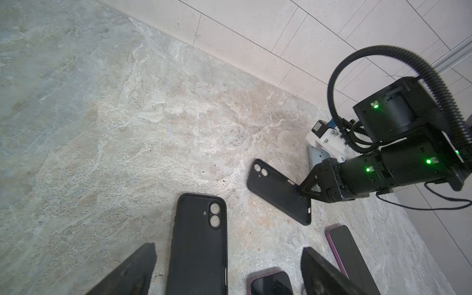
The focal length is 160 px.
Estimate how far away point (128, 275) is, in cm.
6.9
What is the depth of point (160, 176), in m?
0.25
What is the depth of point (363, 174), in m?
0.25
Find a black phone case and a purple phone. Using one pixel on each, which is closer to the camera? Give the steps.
Black phone case: at (197, 275), depth ≈ 20.7 cm
Purple phone: at (353, 266), depth ≈ 31.6 cm
Comparison: 20.7 < 31.6
Closer to the camera: black phone case
